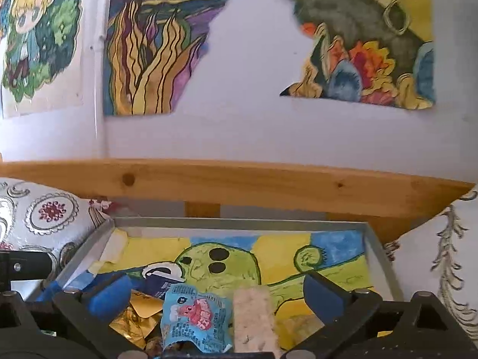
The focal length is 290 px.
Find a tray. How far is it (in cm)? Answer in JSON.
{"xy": [381, 256], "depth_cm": 27.2}
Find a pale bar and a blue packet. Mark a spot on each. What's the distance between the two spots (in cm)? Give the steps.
Pale bar: pixel (254, 320), depth ≈ 22.3 cm
Blue packet: pixel (196, 320), depth ≈ 22.9 cm
Gap across the image ≈ 4.9 cm
Depth gap = 22.9 - 22.3 = 0.6 cm
Distance = √(gap across the image² + depth gap²) = √(4.9² + 0.6²) = 4.9 cm
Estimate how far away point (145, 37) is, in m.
0.391
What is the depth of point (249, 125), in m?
0.402
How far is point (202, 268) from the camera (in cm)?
33.4
